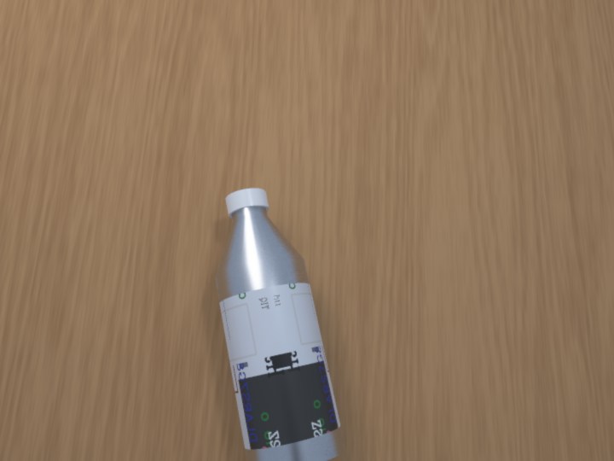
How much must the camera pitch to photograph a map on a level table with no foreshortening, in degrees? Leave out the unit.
17
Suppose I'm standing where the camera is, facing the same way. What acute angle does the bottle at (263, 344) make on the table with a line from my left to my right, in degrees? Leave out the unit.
78
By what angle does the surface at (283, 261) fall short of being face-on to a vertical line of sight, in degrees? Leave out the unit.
27
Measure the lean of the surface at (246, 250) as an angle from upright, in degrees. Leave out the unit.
58
